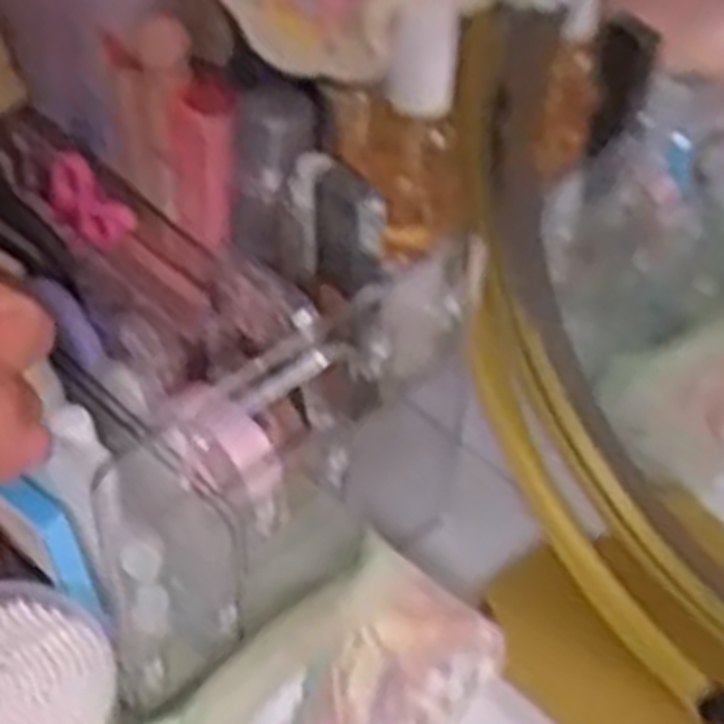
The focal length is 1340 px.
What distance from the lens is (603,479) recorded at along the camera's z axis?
0.65m

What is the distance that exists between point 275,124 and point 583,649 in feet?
0.97

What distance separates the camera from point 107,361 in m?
0.64

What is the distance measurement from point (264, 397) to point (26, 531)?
0.12 metres

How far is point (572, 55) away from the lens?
592 mm

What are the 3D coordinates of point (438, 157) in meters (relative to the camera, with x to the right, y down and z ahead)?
(0.032, -0.085, 0.569)

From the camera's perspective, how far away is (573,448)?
0.66 meters

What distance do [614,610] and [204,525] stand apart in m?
0.20

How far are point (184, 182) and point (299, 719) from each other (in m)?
0.25

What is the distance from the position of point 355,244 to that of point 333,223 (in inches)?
0.52

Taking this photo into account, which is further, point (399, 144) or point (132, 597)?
point (132, 597)

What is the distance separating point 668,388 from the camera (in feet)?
2.40

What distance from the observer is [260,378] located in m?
0.59

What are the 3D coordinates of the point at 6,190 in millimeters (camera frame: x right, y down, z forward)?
(-180, -87, 679)

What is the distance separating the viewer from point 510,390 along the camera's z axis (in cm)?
66.1

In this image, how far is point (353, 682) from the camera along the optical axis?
589mm

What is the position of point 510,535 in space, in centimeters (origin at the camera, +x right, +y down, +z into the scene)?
(7.9, 9.3, 71.9)

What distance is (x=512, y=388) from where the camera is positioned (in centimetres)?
66.0

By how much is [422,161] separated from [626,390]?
224mm
